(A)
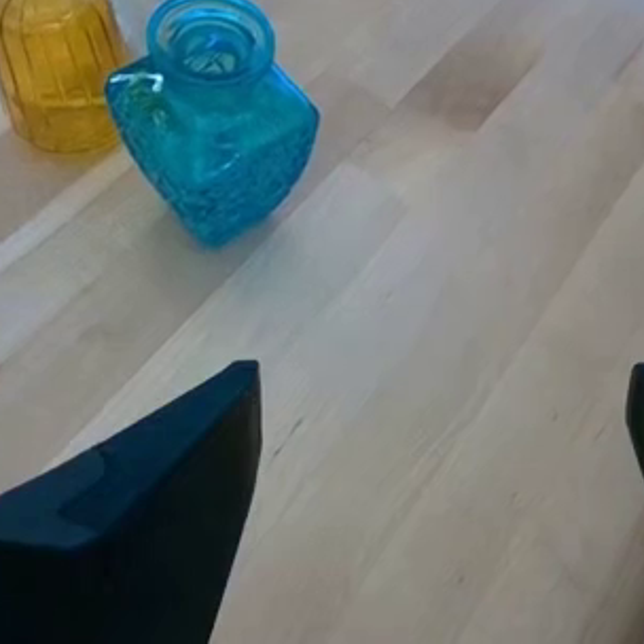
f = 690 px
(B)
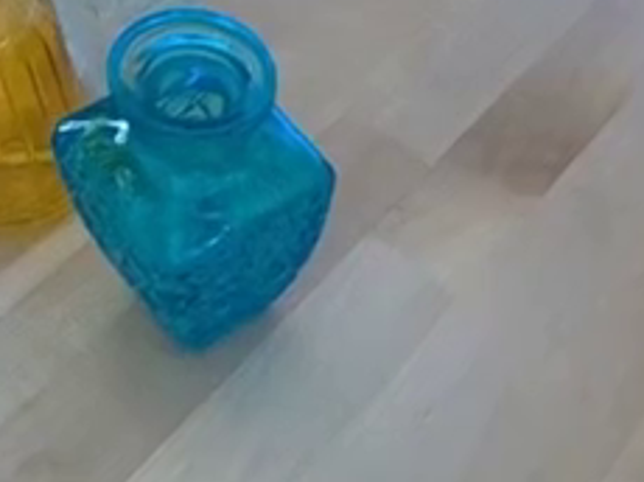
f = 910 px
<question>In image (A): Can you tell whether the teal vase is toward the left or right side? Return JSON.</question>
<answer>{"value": "left"}</answer>
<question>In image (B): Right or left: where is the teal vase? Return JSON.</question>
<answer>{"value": "left"}</answer>
